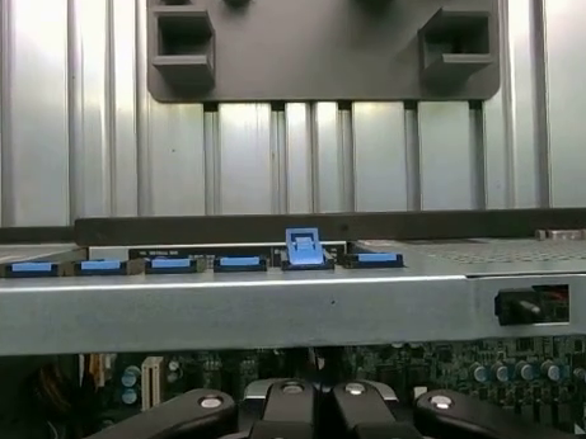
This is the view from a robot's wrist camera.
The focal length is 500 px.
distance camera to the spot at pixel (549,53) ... 0.304 m
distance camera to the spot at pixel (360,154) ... 0.299 m
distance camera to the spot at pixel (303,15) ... 0.291 m
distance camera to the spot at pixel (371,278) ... 0.129 m
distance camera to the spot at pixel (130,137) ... 0.292 m
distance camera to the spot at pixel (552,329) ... 0.132 m
